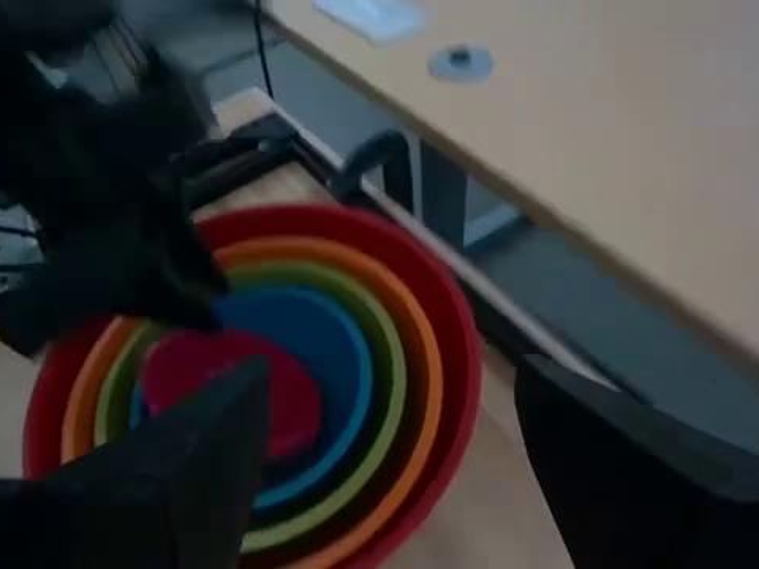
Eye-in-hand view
Query: gripper right or left of the orange bowl at (264, 250)?
Options: right | left
Result: right
Query: Is the red bowl at (342, 223) within 60 centimetres of the gripper's fingertips in a straight line?
Options: No | Yes
Result: Yes
